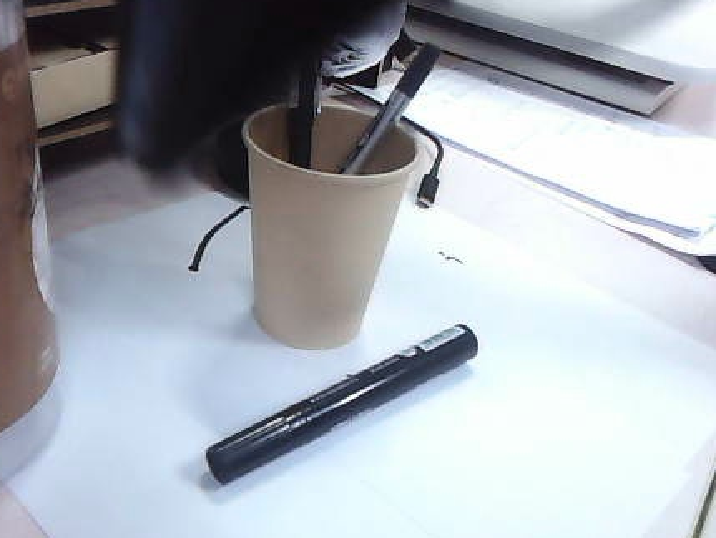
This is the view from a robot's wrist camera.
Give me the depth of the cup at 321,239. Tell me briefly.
In camera coordinates, the cup at 321,239 has a depth of 30.1 cm.

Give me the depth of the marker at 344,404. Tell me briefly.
In camera coordinates, the marker at 344,404 has a depth of 30.0 cm.

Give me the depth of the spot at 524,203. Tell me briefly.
In camera coordinates, the spot at 524,203 has a depth of 51.3 cm.

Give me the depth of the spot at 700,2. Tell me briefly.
In camera coordinates, the spot at 700,2 has a depth of 87.6 cm.

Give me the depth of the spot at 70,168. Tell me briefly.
In camera coordinates, the spot at 70,168 has a depth of 45.9 cm.

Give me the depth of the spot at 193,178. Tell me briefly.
In camera coordinates, the spot at 193,178 has a depth of 47.3 cm.

